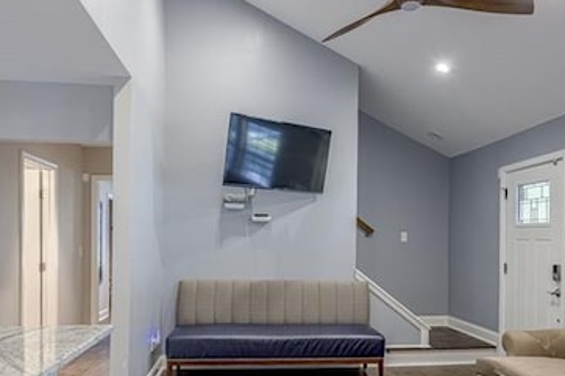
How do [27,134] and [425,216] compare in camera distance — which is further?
[425,216]

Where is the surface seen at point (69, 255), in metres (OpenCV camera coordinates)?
(-2.66, 0.87, 5.88)

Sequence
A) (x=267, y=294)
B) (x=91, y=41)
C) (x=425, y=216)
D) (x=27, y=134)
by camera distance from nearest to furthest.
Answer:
(x=91, y=41) → (x=27, y=134) → (x=267, y=294) → (x=425, y=216)

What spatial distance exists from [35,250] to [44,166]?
0.92 meters

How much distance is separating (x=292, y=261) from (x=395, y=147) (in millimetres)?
2576

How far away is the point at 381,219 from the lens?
6.22 m

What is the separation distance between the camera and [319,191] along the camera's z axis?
185 inches

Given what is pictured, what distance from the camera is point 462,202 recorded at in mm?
5992

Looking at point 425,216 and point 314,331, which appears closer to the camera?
point 314,331

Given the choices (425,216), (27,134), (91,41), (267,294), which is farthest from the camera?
(425,216)

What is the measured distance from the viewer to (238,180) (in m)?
4.45

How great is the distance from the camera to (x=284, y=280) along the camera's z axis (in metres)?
4.61

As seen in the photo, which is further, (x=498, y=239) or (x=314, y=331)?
(x=498, y=239)

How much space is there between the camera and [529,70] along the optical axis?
3.90 metres

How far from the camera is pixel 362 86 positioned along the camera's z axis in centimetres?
548

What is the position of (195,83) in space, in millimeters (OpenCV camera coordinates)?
(-844, -1008, 4792)

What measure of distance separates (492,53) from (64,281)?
5271 millimetres

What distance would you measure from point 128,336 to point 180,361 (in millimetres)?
757

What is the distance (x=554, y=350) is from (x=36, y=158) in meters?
5.03

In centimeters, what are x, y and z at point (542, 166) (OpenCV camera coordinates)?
(259, -21, 449)

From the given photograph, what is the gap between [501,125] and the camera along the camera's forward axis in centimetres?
492

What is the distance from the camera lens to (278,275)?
4686 millimetres

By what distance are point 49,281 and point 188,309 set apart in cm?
200
